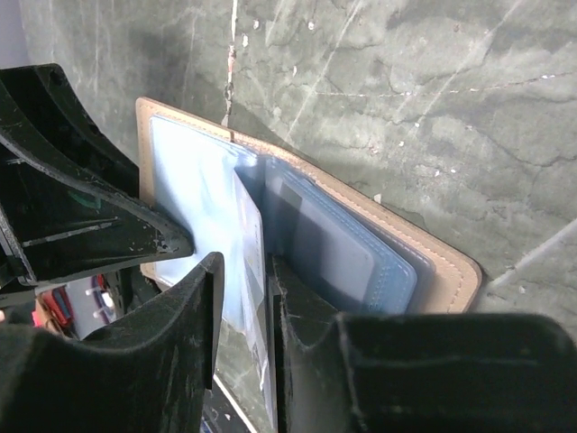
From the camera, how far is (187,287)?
10.5cm

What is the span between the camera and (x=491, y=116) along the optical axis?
0.297 feet

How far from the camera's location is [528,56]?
3.25 inches

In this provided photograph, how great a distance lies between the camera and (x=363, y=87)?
114 mm

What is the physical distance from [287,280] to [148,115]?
116 mm

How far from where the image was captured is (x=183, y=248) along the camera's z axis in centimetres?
18.9

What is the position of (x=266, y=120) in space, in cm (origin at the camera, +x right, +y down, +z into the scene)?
(-0.9, -3.7, 15.1)

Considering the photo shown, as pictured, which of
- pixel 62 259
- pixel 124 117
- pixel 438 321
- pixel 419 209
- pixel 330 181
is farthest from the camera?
pixel 124 117

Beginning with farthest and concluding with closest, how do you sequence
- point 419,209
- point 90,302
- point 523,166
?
point 90,302
point 419,209
point 523,166

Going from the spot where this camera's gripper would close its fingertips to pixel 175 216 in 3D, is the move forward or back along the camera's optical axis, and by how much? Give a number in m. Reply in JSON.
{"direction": "forward", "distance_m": 0.043}

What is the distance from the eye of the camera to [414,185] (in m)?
0.11

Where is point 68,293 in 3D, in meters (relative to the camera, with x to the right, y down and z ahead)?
(-0.416, 0.145, 0.707)

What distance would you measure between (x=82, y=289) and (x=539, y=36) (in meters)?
0.60

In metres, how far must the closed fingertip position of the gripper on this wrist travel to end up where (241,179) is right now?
0.03

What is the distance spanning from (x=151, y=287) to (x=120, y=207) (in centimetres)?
15.3

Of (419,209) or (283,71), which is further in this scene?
(283,71)

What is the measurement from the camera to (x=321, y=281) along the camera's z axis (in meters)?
0.13

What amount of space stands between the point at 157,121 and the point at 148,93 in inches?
2.69

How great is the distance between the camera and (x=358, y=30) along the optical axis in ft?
0.36

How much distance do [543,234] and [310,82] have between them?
79 millimetres

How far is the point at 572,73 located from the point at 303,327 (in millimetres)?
71

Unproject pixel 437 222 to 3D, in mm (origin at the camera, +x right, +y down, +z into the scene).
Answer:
(39, 2, 107)

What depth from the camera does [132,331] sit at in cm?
7.3

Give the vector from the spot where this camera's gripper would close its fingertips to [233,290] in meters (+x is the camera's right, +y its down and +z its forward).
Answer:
(-0.010, 0.016, 0.033)

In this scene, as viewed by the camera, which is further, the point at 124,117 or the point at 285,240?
the point at 124,117

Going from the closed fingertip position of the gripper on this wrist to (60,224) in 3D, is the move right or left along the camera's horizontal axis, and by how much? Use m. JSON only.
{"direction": "left", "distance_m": 0.096}
